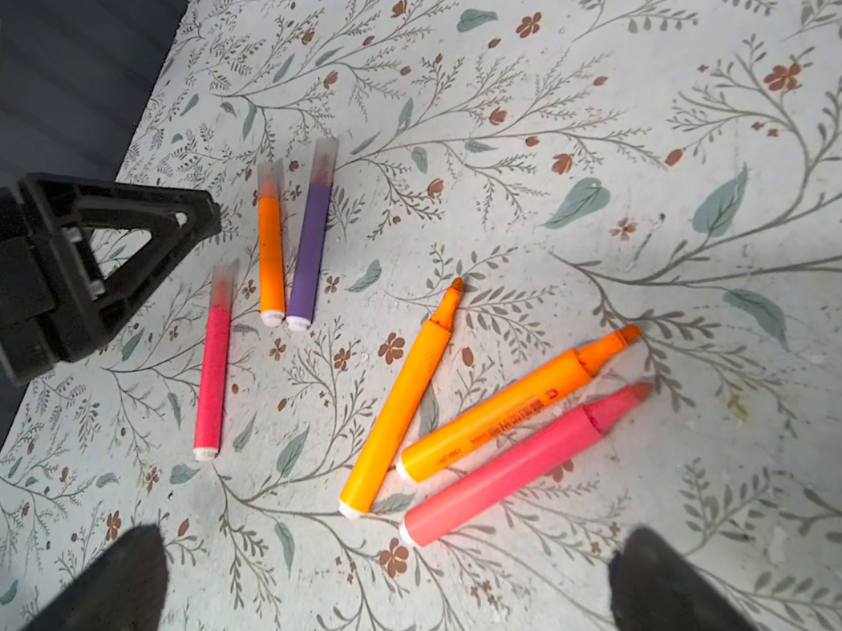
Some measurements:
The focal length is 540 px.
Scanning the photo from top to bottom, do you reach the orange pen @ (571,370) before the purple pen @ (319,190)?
No.
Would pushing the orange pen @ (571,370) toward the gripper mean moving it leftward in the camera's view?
Yes.
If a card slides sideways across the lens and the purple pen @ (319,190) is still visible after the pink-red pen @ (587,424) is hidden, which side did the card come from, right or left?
Right.
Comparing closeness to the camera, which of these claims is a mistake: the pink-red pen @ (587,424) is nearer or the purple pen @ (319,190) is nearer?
The purple pen is nearer.
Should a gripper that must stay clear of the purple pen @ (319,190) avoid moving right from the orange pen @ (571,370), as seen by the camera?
No.
